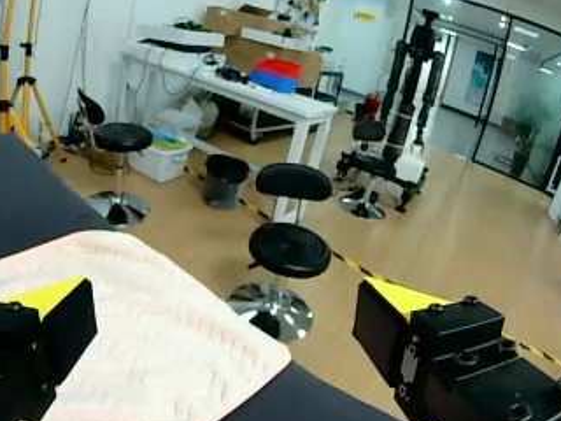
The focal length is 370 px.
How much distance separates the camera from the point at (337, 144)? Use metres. approximately 3.41 meters
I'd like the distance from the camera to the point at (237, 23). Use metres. approximately 2.50 meters
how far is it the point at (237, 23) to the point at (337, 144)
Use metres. approximately 1.47 meters
